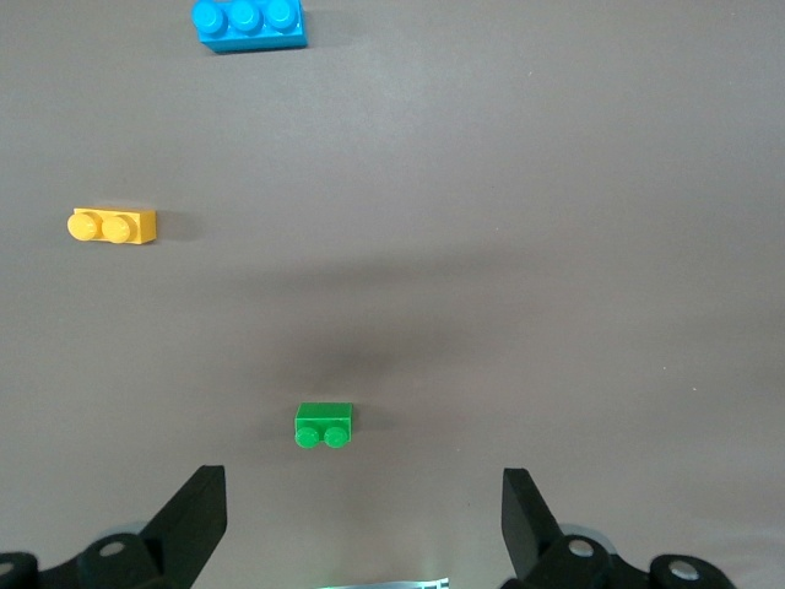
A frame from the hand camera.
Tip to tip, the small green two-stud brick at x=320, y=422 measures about six centimetres.
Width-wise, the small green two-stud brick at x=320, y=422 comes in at four centimetres.
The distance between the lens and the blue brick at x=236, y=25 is forty-two centimetres.
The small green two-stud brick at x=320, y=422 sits fifty-five centimetres from the camera.
